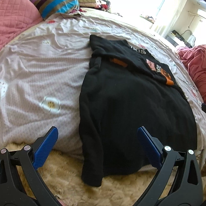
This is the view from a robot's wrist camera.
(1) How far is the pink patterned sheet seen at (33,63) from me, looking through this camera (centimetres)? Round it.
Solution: 18 cm.
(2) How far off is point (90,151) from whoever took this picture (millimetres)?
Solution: 109 mm.
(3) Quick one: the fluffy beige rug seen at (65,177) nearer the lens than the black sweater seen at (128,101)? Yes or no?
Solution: Yes.
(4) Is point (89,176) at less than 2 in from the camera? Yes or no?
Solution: No.
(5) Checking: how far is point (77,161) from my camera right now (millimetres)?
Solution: 113 mm.
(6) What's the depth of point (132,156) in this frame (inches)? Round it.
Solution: 5 in.
